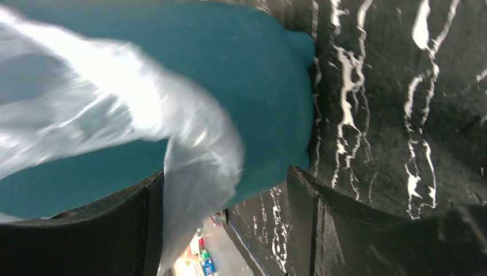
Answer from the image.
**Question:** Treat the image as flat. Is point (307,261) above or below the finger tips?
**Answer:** Below.

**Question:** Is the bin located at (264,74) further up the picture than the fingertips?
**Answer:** Yes.

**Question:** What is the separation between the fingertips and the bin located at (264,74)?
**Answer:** Approximately 8.4 centimeters.

